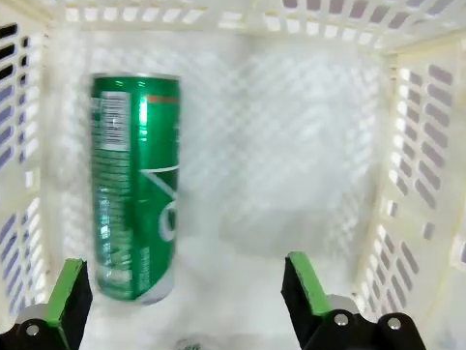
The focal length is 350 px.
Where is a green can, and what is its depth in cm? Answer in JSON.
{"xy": [134, 185], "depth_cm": 17.4}
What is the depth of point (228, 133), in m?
0.222
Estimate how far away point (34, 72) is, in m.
0.196
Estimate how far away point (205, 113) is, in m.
0.220
